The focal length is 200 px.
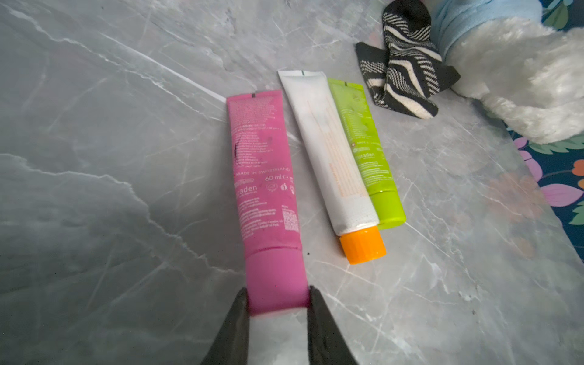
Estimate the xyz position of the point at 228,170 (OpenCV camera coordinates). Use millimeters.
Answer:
(-40, -9, 150)

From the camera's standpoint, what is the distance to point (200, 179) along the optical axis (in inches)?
5.54

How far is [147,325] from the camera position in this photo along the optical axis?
107 millimetres

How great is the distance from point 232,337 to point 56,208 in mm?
118

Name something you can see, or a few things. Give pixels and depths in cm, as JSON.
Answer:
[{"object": "marble table", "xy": [94, 189], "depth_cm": 11.8}, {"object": "white tube", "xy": [328, 148], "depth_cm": 16.1}, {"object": "pink toothpaste tube", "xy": [263, 176], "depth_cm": 11.8}]

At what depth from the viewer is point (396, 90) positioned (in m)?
0.241

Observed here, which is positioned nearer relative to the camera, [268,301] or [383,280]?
[268,301]

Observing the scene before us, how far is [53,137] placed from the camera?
11.9 centimetres

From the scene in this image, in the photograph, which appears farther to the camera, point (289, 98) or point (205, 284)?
point (289, 98)

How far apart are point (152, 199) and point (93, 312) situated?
0.058 m

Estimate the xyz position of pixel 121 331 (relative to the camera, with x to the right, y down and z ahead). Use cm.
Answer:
(-8.2, 7.0, 10.2)

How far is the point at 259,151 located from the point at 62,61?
0.144m

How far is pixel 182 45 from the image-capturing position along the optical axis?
0.172 meters

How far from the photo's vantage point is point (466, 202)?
0.241 m

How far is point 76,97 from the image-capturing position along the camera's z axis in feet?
0.428

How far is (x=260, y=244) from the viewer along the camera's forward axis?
0.098m

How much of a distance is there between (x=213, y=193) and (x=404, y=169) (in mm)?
197
